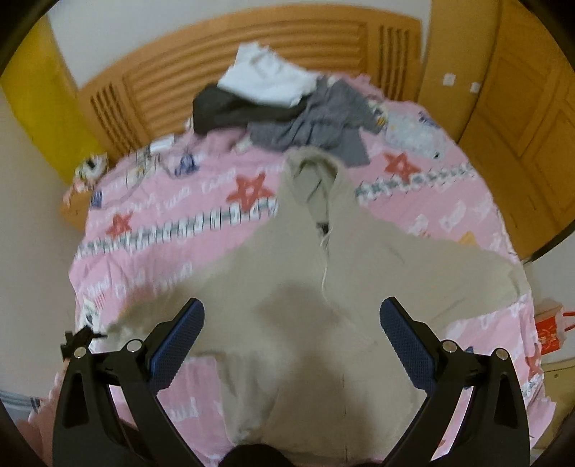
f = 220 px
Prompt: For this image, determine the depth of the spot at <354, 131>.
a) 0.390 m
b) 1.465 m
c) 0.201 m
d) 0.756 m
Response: d

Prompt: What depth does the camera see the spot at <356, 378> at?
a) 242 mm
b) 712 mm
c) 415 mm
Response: c

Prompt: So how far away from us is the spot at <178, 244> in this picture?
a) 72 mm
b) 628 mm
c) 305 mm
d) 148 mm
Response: b

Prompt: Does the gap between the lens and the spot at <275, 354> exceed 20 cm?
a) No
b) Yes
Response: b

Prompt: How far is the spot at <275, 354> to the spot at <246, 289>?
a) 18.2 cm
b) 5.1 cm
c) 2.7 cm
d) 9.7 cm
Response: a

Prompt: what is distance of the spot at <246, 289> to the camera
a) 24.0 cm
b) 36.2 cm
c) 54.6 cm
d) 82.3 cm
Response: c

